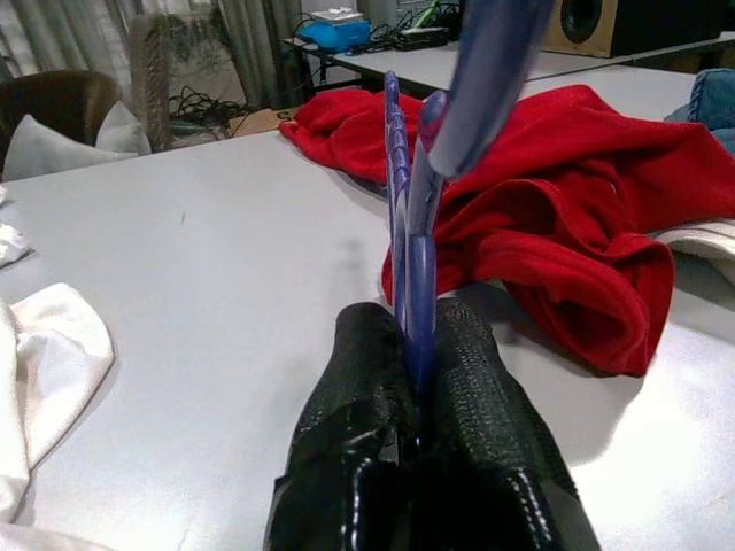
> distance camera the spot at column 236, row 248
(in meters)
From the viewpoint of this photo, the spot at column 236, row 248 is 0.383 meters away.
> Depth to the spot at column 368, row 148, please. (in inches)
The spot at column 368, row 148 is at a depth of 18.6 inches.
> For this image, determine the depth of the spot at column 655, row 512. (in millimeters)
The estimated depth of the spot at column 655, row 512 from the camera is 165 millimeters.
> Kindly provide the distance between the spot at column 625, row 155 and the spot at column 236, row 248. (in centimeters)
The 3D distance between the spot at column 625, row 155 and the spot at column 236, row 248 comes to 28.2 centimeters.
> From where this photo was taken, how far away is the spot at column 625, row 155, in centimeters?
The spot at column 625, row 155 appears at a camera distance of 25.3 centimeters.
